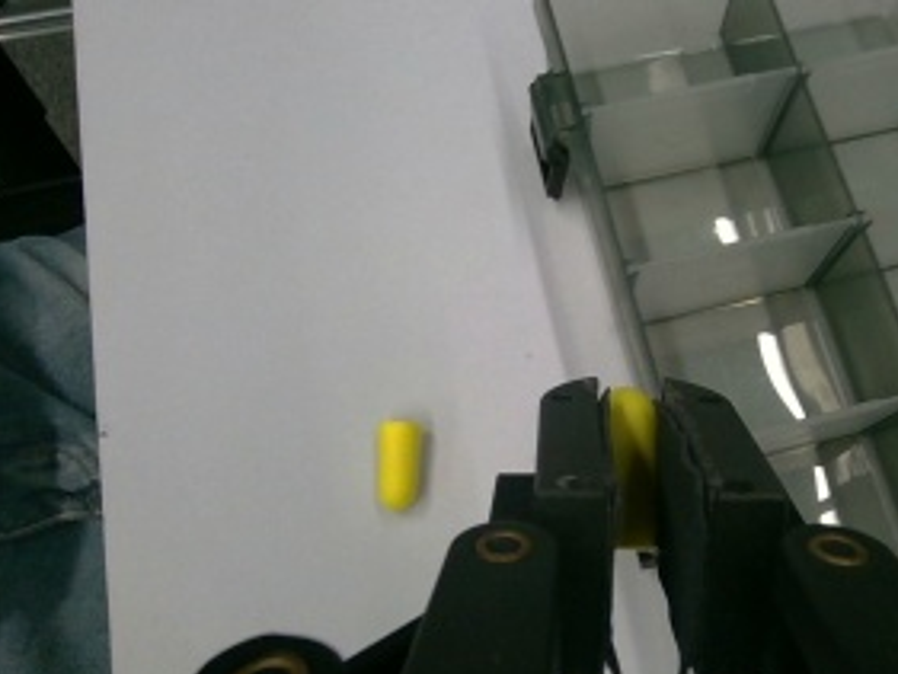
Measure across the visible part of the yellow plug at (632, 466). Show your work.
Actual span ≈ 2.1 cm
Opposite edges: (632, 388), (632, 547)
Span in the image = 547 - 388 = 159 px
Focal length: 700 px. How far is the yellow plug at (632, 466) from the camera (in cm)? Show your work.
Depth = focal length · actual span / span in the image = 700 · 2.1 / 159 = 9.2 cm
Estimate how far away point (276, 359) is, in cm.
21.4
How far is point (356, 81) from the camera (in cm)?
24.3
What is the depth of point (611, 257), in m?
0.182
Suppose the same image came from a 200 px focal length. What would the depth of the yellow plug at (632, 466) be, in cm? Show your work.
Depth = focal length · actual span / span in the image = 200 · 2.1 / 159 = 2.6 cm
